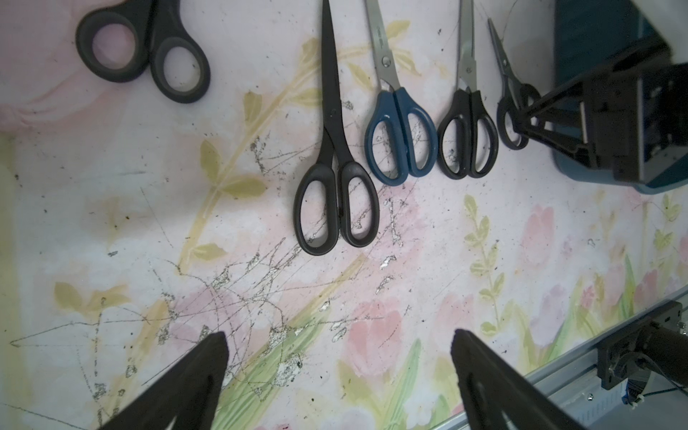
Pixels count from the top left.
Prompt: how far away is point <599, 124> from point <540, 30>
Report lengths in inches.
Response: 6.2

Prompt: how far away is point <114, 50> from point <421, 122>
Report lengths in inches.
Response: 8.5

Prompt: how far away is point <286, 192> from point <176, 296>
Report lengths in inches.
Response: 4.0

